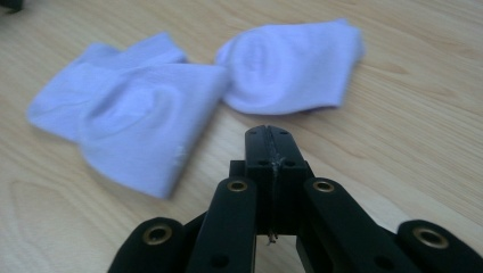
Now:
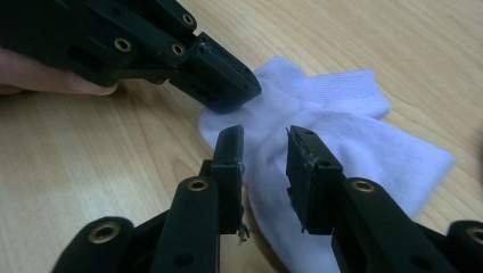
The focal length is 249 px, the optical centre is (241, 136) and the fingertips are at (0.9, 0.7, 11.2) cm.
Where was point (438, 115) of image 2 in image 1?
[192, 49]
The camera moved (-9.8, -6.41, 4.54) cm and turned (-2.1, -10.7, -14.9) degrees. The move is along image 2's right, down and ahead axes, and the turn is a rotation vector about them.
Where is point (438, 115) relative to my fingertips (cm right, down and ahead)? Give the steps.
Match in image 1: (192, 49)
Lens distortion: small
Corrected for the turn = (192, 49) rotated by (2.1, 10.7, 14.9) degrees = (263, 36)
Parallax in x = 263 - 438 = -175 px
Pixels from centre = 263 - 241 = 22 px
Depth = (focal length * move right - pixels from centre * move ahead) / parallax = (249 * (-9.8) - 22 * 4.54) / (-175) = (-2440.2 - 99.88) / (-175) = -2540.08 / (-175) = 14.5 cm
Right of the camera = (x - centre x) * depth / focal length = (438 - 241) * 14.5 / 249 = 11.5 cm
Down from the camera = (y - centre y) * depth / focal length = (115 - 136) * 14.5 / 249 = -1.2 cm
Offset = (right, down, depth) - fingertips = (11.5, -1.2, 14.5) - (0.9, 0.7, 11.2) = (10.6, -1.9, 3.3) cm
If I closed now, would that point be between the fingertips? no
